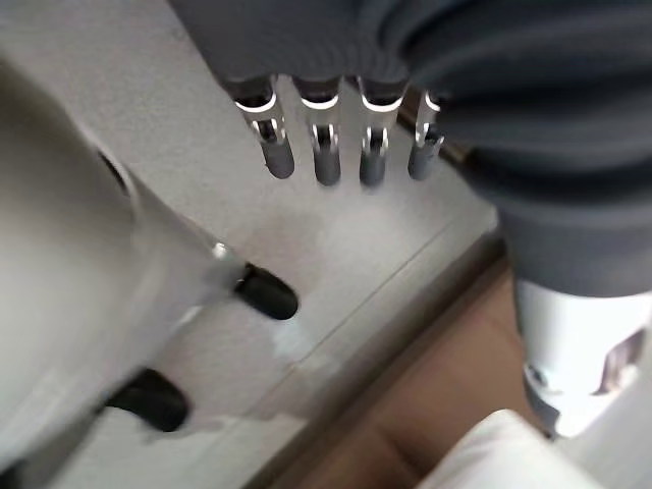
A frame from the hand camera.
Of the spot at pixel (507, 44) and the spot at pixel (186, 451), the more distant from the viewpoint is the spot at pixel (186, 451).
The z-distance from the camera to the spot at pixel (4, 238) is 10.1 cm.
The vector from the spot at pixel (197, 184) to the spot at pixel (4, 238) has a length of 58.3 cm.
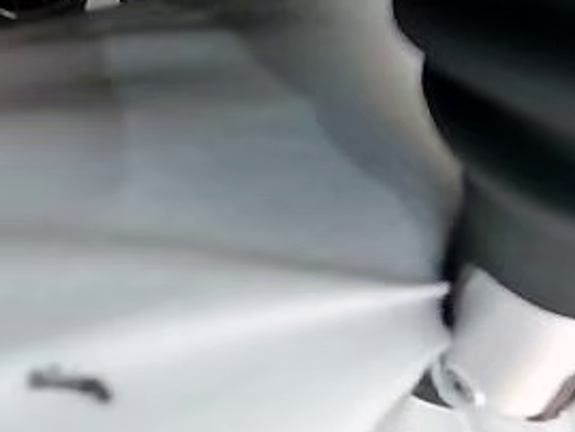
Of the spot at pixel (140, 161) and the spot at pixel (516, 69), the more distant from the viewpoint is the spot at pixel (140, 161).
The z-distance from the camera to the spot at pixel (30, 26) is 12.5 cm.
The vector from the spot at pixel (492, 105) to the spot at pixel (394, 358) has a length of 4.9 cm.
